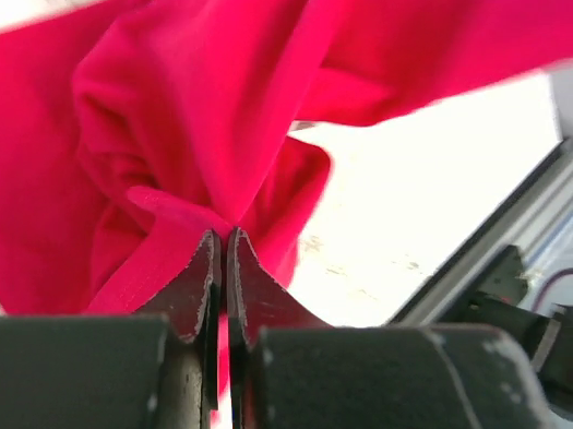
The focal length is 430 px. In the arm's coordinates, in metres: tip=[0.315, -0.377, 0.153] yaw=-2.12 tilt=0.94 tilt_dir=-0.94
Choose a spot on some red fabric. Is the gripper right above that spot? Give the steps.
Red fabric: pixel (76, 143)
Where the gripper would land: (145, 216)
Offset right in the picture ≈ -0.031 m
Offset up in the picture ≈ 0.042 m
Picture right, in the arm's axes = (cos(yaw), sin(yaw)) = (cos(-2.12), sin(-2.12)) = (-0.522, -0.853)
Picture up, in the arm's axes = (-sin(yaw), cos(yaw)) = (0.853, -0.522)
Move = offset right × picture right + offset up × picture up = -0.031 × (-0.522, -0.853) + 0.042 × (0.853, -0.522) = (0.052, 0.005) m
Goal = tip + move = (0.315, -0.377) + (0.052, 0.005) = (0.367, -0.372) m
Distance to move = √(0.052² + 0.005²) = 0.052 m
Lined up (within 0.02 m)? 0.052 ≥ 0.02, so no
